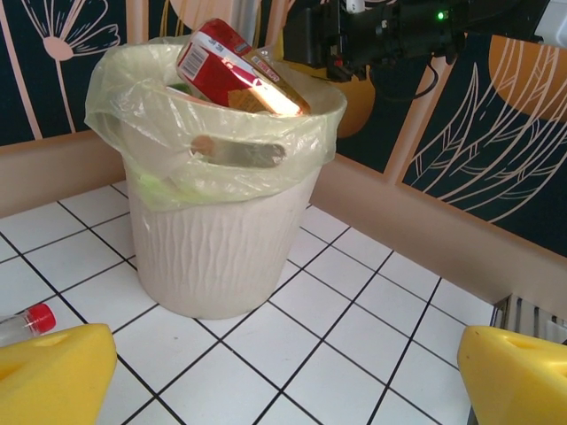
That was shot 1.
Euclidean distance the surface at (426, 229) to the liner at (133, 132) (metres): 0.606
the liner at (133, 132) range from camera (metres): 0.303
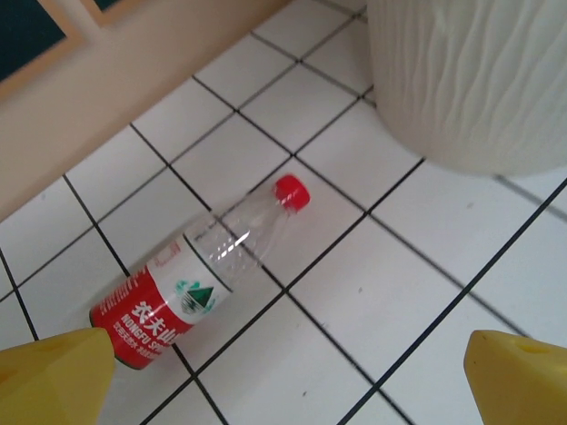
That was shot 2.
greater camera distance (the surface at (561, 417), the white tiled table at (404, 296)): white tiled table at (404, 296)
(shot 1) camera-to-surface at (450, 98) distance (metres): 0.613
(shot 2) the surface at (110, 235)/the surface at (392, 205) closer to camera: surface at (392, 205)
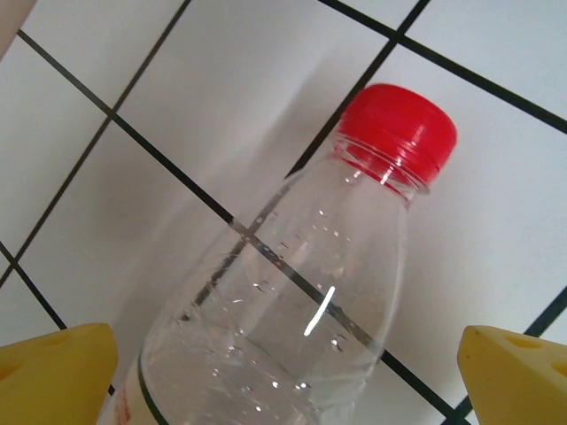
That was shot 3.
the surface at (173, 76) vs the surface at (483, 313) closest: surface at (483, 313)
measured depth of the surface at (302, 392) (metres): 0.129
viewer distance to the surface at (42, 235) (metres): 0.187
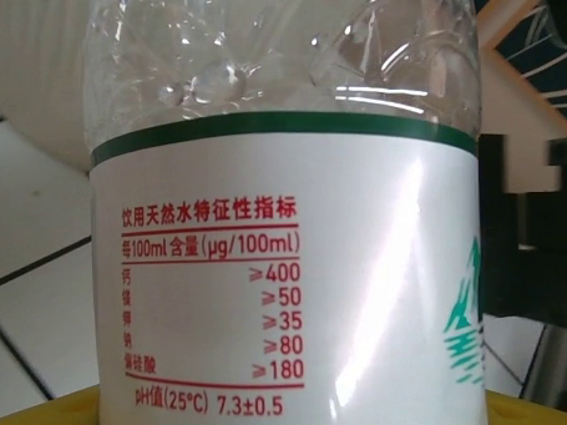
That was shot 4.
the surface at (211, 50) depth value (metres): 0.065
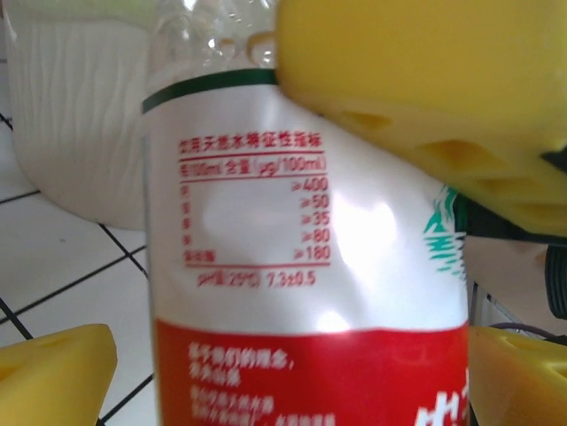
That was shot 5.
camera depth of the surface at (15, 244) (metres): 0.284
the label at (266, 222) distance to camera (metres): 0.056
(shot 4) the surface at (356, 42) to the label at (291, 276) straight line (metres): 0.032
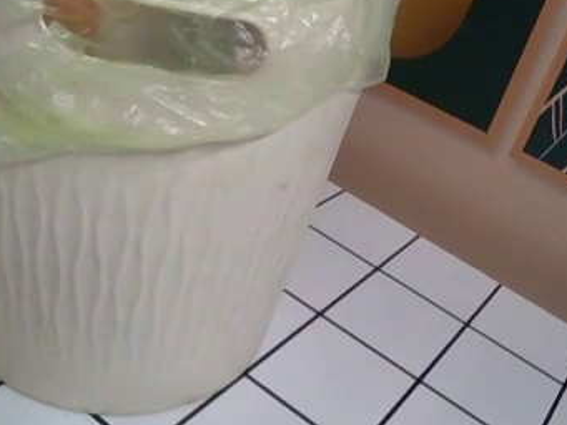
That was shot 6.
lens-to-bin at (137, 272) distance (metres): 0.341
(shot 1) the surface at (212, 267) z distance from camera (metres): 0.397
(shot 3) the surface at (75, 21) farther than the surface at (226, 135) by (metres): 0.038
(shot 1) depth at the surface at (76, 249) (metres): 0.528
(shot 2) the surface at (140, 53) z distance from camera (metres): 0.414
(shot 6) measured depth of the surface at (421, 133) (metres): 0.731
